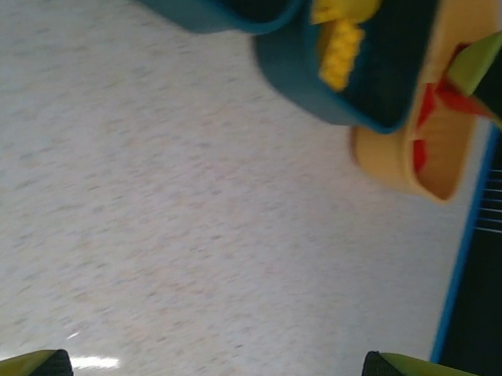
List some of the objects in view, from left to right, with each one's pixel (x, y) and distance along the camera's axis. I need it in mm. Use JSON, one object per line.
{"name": "yellow object", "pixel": [339, 40], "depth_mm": 346}
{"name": "red object", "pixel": [419, 146], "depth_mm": 467}
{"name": "red object", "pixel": [428, 104], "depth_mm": 454}

